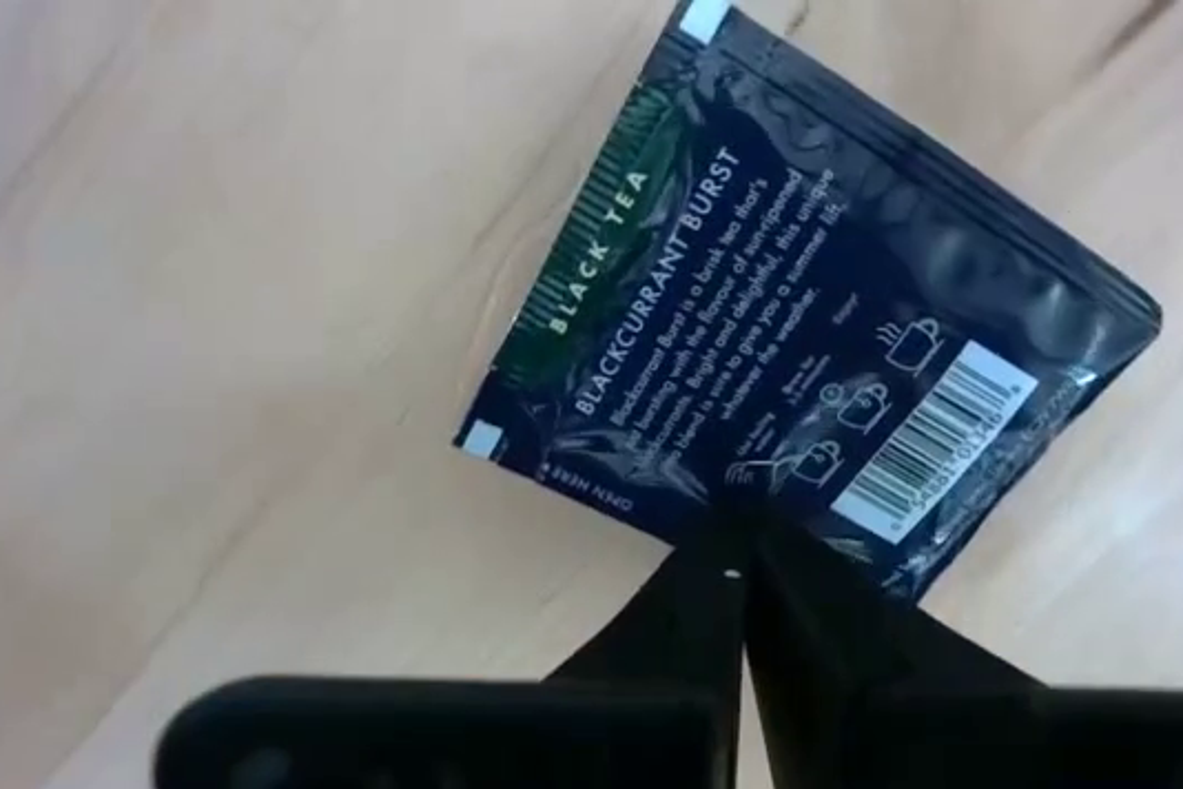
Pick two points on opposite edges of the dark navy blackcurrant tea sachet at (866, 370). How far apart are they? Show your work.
Real span: about 6.6 cm
Endpoints: (569, 211), (1032, 459)
Span in the image = sqrt((1032 - 569)^2 + (459 - 211)^2) = 525 px
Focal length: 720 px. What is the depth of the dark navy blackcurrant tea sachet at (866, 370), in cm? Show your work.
Depth = focal length * real span / span in the image = 720 * 6.6 / 525 = 9.1 cm
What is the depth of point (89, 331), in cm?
8.5
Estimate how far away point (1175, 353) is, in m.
0.094
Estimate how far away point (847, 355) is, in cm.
8.8
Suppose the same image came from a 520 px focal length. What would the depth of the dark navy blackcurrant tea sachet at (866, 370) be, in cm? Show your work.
Depth = focal length * real span / span in the image = 520 * 6.6 / 525 = 6.5 cm
